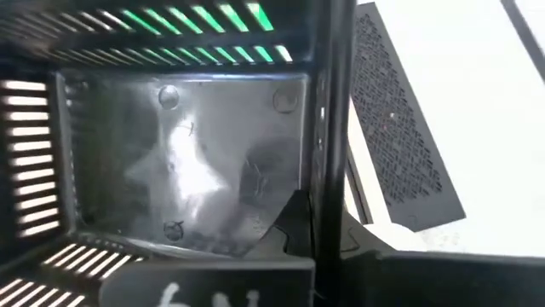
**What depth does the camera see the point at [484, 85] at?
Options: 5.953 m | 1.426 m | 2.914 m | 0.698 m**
0.698 m

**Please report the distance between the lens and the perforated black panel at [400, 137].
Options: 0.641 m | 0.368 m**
0.641 m

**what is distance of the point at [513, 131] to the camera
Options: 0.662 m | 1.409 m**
0.662 m

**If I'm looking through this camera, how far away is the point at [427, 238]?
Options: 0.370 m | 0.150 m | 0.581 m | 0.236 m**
0.581 m

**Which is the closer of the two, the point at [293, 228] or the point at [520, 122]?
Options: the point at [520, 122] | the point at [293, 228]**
the point at [293, 228]

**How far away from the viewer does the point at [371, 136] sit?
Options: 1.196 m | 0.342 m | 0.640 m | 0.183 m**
0.640 m

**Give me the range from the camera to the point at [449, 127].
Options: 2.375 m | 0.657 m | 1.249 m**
0.657 m

